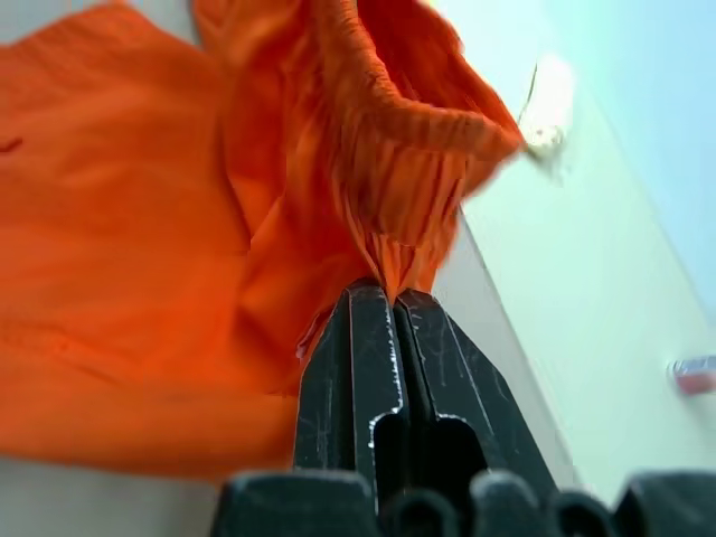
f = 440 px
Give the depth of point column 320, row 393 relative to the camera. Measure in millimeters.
62 mm

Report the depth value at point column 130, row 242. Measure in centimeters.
20.0 cm

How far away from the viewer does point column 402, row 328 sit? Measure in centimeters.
7.5 cm

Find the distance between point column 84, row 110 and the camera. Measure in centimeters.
21.1 cm

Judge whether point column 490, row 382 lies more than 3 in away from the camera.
nope

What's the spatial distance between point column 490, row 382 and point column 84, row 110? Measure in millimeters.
229 mm

